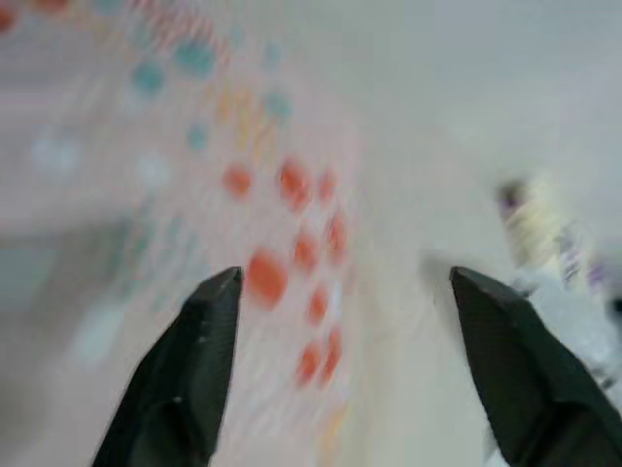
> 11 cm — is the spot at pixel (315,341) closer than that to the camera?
no
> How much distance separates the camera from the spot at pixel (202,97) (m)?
0.220 m
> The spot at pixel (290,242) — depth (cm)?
24.4 cm
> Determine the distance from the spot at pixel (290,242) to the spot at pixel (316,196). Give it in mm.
49 mm
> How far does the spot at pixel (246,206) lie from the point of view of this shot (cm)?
22.3 cm
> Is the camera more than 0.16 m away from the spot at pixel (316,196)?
yes
